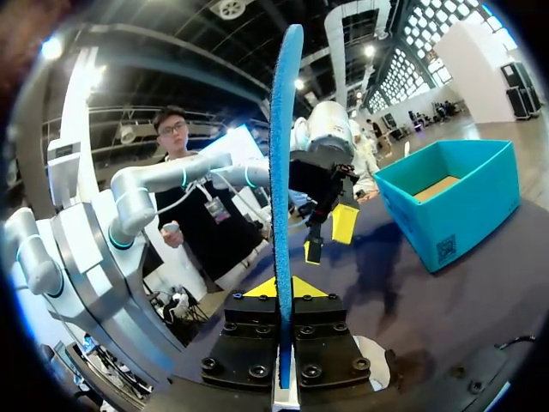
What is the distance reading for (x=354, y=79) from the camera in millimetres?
6063

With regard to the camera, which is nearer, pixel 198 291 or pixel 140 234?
pixel 140 234

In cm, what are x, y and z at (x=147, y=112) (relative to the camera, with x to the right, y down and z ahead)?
(-399.7, -285.5, 345.2)

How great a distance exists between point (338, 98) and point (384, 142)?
299.9 cm

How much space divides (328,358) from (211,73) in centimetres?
609.4

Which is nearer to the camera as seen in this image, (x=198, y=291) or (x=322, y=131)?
(x=322, y=131)

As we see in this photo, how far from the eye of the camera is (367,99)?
251.02 inches

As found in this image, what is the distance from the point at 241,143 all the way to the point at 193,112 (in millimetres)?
4853

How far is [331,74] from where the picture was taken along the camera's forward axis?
5809mm

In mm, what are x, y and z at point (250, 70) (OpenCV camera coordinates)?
(-1205, -4726, 4654)

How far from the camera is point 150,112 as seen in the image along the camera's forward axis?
354.0 centimetres

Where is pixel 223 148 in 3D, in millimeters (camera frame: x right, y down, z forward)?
(-704, -702, 1842)

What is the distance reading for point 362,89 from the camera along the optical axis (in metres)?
6.180

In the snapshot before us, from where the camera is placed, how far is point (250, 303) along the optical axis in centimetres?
7.8

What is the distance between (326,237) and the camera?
674mm

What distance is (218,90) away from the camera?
15.494 ft

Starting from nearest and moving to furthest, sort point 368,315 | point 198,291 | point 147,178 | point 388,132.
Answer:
point 368,315 < point 147,178 < point 198,291 < point 388,132

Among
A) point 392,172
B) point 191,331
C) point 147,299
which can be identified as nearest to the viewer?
point 392,172

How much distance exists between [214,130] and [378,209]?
6.981 metres

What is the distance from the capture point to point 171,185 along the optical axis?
0.517 meters

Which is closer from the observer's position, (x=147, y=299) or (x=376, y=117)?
(x=147, y=299)

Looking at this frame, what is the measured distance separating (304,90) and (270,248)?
774.7 cm

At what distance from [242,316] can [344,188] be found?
17.8 cm
